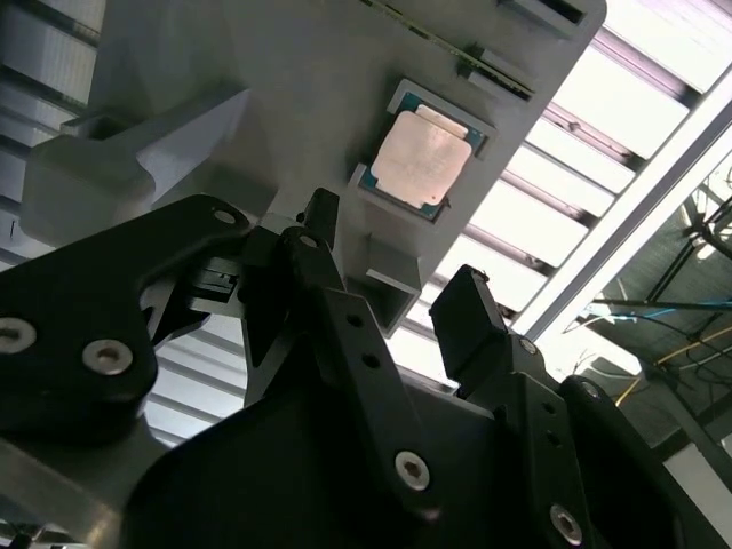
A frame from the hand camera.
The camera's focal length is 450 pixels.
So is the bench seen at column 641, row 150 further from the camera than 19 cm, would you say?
Yes
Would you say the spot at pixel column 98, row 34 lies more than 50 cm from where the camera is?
No
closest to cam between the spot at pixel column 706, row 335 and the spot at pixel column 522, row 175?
spot at pixel column 522, row 175
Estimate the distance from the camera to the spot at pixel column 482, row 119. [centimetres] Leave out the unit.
23.8
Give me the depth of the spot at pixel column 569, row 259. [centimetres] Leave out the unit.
28.7
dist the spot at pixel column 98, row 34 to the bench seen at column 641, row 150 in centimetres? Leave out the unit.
29.7
